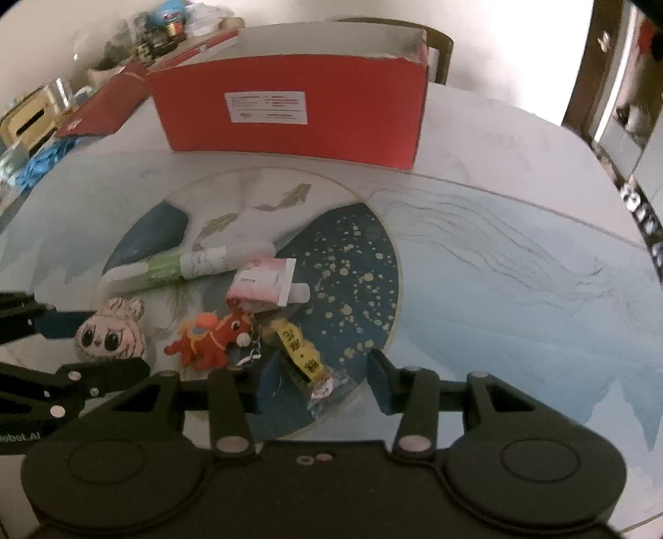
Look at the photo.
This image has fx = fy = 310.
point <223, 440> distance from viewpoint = 57 millimeters
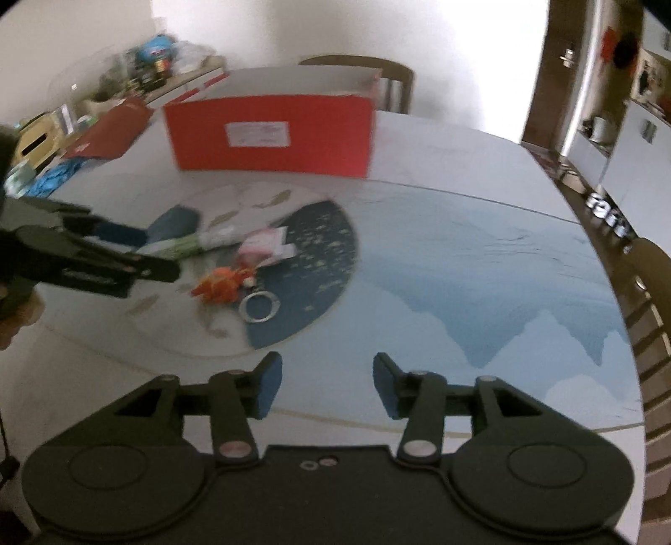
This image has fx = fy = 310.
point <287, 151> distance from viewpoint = 362 millimeters
